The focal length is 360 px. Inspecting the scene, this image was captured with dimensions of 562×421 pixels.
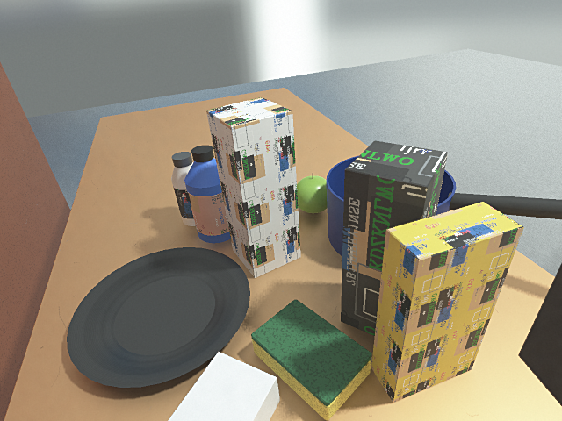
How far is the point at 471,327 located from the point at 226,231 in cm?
35.3

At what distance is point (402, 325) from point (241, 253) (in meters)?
0.27

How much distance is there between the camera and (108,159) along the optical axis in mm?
865

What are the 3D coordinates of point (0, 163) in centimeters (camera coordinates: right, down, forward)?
(-68.8, -11.5, 87.8)

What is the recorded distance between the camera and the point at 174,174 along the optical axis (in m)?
0.56

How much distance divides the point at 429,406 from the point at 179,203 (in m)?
0.44

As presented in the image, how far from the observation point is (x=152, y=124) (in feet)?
3.46

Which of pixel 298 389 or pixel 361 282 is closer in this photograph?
pixel 298 389

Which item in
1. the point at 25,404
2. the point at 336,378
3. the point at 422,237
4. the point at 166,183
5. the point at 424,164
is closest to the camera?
the point at 422,237

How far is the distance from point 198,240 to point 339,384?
0.33 m

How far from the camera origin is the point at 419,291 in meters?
0.26

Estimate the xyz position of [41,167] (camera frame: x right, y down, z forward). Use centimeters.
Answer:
(-75.1, -13.6, 112.4)

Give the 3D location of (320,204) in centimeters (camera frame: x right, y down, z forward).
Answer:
(6.3, -0.9, 57.4)

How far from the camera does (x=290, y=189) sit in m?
0.45

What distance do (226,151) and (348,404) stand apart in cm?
28.9

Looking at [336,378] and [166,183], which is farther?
[166,183]

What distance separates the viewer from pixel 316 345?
355mm

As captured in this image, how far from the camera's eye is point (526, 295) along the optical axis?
1.401 feet

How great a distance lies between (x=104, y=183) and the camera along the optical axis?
0.76m

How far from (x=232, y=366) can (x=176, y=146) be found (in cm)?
67.8

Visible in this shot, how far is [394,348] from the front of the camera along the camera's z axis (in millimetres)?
302

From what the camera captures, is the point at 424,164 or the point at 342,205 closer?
the point at 424,164

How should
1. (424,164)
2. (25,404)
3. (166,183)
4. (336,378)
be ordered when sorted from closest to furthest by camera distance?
(424,164) < (336,378) < (25,404) < (166,183)
